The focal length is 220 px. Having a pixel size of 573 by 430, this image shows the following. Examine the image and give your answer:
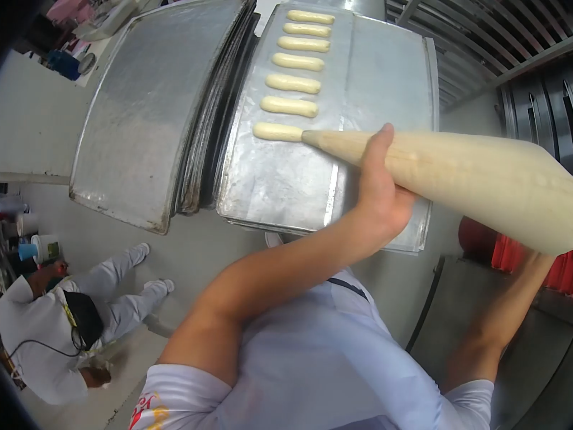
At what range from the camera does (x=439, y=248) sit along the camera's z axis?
1312mm

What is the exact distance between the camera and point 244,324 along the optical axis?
0.927 ft

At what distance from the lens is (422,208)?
1.037ft

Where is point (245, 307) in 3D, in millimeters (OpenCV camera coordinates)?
(-57, 122, 272)

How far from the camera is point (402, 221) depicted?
0.23 metres

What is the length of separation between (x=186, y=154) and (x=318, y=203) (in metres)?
0.21

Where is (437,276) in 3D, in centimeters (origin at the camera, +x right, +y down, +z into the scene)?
(108.5, 44.8, 128.0)

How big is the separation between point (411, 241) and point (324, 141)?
206 millimetres

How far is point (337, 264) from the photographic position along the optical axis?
25.2 centimetres

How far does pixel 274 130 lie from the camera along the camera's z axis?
0.31m

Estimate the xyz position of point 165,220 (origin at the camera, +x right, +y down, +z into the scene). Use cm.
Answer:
(-17.1, 0.7, 27.8)

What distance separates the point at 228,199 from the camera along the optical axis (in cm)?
32.1

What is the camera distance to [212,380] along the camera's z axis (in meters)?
0.16

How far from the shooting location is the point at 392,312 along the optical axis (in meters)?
1.31
